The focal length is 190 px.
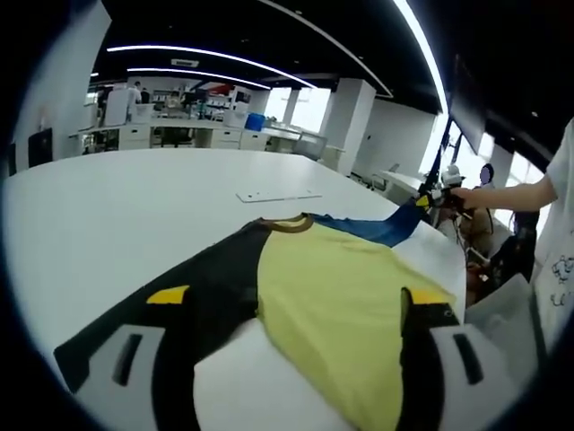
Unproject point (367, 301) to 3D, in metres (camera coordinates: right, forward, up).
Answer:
(0.114, 0.260, -0.144)

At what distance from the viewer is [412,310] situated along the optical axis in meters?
0.074

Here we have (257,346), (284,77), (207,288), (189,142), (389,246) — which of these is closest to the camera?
(257,346)

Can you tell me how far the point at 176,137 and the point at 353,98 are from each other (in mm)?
3856

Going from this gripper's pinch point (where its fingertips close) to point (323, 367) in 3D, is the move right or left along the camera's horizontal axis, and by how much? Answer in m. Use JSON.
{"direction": "right", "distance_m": 0.033}

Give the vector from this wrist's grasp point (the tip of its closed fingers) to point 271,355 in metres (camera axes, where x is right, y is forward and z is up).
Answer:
(-0.024, 0.037, -0.108)

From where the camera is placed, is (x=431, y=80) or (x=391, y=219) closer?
(x=391, y=219)

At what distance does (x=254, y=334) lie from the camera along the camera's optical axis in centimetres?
18.1

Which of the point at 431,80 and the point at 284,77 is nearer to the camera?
the point at 431,80

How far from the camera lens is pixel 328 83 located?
488.0 cm

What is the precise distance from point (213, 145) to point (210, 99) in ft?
15.571

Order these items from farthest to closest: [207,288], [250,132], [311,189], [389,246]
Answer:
[250,132] > [311,189] > [389,246] > [207,288]

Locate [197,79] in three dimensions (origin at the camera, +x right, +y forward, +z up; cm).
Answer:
(-349.7, 489.4, 467.9)

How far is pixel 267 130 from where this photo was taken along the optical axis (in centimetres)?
288.5

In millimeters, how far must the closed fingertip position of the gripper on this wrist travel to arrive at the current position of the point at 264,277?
149

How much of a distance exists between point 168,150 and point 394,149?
5.050m

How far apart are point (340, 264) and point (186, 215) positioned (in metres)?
0.318

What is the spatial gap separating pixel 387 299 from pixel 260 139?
2507mm

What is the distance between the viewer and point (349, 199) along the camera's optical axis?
705 mm

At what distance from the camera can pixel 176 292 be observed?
8.6cm

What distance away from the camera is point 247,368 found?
13.9 centimetres

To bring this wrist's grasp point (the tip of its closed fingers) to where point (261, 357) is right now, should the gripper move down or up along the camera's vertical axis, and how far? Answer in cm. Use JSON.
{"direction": "down", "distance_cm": 10.8}

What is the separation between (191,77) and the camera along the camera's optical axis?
15.349 feet

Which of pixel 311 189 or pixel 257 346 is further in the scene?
pixel 311 189

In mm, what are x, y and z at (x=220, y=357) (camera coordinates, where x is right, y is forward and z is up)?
(-78, 140, -153)

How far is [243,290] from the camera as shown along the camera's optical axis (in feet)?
0.742

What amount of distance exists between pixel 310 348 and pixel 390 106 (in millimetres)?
5659
